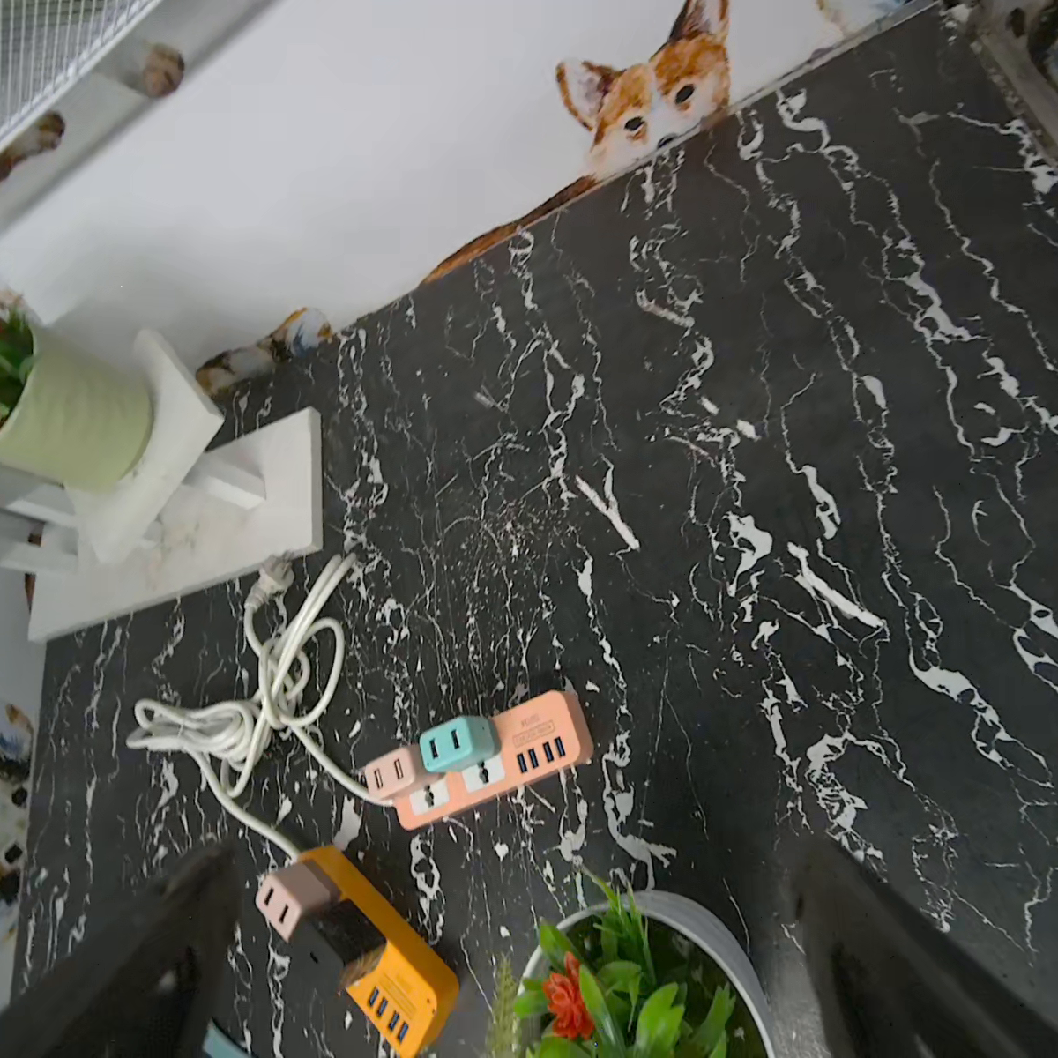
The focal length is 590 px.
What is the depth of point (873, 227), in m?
0.45
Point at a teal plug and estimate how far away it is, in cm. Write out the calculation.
Location: (456, 743)
Edge pixels: (422, 755), (494, 732)
Apparent size = sqrt((494 - 422)**2 + (755 - 732)**2) = 76 px
Real size ~ 5.2 cm
Distance from the camera = focal length * real size / apparent size = 590 * 5.2 / 76 = 40.4 cm
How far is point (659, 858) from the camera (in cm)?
40.7
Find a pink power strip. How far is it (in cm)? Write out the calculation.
Location: (538, 729)
Edge pixels: (396, 796), (583, 719)
Apparent size = sqrt((583 - 396)**2 + (796 - 719)**2) = 202 px
Real size ~ 14.9 cm
Distance from the camera = focal length * real size / apparent size = 590 * 14.9 / 202 = 43.5 cm
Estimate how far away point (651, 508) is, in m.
0.47
